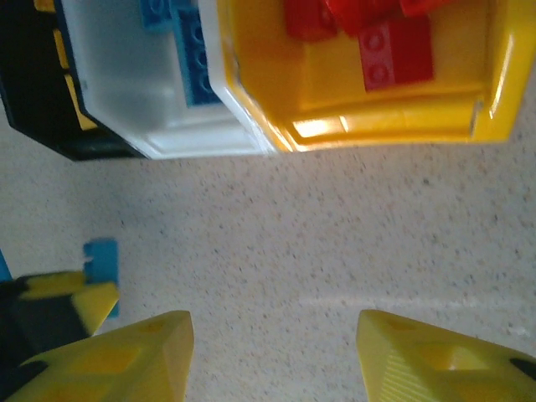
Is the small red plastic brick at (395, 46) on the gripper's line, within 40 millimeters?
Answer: no
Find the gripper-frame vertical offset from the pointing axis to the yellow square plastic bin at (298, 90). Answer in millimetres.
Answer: 46 millimeters up
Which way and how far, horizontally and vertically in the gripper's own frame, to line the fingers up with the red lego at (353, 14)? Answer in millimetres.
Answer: 39 millimeters right, 85 millimeters up
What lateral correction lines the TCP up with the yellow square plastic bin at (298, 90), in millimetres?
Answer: 16 millimeters right
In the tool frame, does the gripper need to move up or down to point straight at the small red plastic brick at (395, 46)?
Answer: up
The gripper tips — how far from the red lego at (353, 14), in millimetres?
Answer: 149 millimeters
